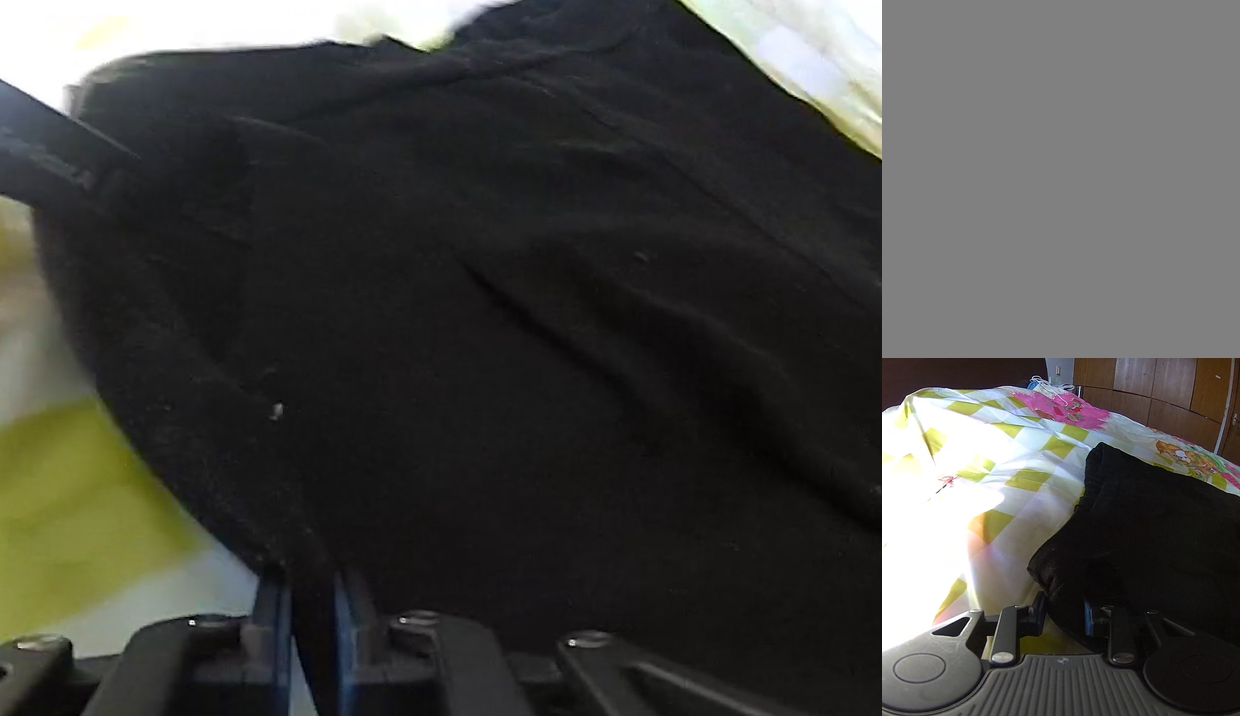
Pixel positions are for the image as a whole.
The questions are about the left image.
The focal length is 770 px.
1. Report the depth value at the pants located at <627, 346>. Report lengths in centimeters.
Close to 20.4 cm.
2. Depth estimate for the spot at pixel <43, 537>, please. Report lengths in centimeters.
Roughly 15.1 cm.
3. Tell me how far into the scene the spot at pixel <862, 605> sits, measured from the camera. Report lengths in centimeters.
It's roughly 17.4 cm from the lens.
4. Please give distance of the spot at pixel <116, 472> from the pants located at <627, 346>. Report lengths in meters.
That's roughly 0.131 m.
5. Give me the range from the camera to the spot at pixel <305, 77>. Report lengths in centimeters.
I'd estimate 24.6 cm.
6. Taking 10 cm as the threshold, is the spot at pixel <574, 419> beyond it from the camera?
Yes.
